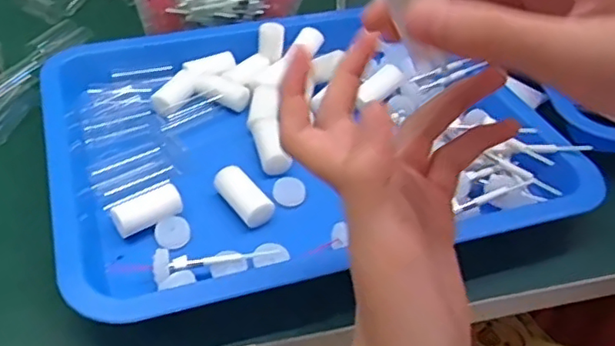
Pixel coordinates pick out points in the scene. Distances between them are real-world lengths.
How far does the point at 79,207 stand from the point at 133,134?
0.288 ft

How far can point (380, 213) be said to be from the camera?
210 mm

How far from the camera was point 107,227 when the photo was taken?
36.3 cm

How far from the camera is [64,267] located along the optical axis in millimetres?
308

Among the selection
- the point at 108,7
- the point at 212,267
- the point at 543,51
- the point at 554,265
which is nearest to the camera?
the point at 543,51

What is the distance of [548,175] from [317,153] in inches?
8.50

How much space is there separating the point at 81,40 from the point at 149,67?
79 millimetres

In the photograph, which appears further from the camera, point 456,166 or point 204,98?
point 204,98

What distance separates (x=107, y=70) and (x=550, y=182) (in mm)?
322

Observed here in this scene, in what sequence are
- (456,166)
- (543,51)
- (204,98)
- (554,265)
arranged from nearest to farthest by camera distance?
(543,51), (456,166), (204,98), (554,265)

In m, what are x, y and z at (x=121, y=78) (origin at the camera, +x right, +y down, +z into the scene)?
(-0.145, -0.074, 0.455)

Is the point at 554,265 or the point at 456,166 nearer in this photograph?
the point at 456,166

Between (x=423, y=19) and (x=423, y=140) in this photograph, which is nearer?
(x=423, y=19)

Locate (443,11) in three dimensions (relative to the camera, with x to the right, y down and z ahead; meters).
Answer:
(0.043, -0.052, 0.199)

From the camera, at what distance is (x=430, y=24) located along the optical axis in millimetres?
200

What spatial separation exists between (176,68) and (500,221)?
26.5cm

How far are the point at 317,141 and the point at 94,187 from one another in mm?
192

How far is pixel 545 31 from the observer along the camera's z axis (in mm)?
191

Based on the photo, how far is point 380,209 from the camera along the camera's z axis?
0.688ft

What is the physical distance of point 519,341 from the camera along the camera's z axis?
61.0cm

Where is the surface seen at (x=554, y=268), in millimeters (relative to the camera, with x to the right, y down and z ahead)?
(188, 73, 501)

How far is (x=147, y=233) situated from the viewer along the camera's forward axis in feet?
1.186

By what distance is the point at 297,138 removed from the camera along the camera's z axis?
256 mm
